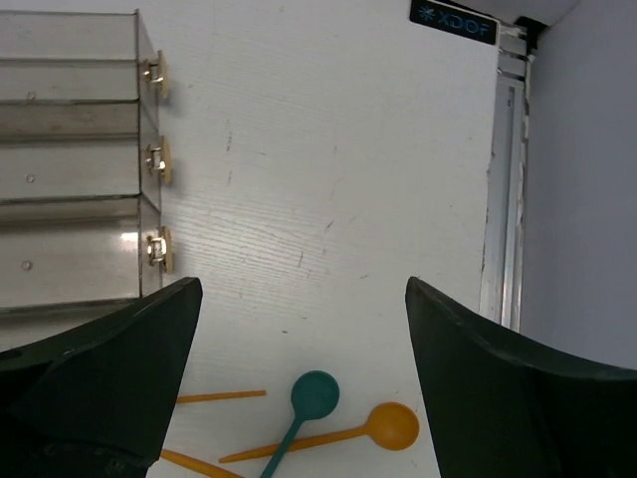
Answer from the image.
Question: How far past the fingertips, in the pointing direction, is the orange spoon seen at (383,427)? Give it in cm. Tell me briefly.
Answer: 1.2 cm along the approach axis.

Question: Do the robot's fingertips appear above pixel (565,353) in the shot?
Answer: Yes.

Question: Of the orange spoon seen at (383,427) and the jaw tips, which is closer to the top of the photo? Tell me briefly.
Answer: The jaw tips are closer to the top edge than the orange spoon seen at (383,427).

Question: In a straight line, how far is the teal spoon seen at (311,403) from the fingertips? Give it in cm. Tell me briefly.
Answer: Close to 22.7 cm.

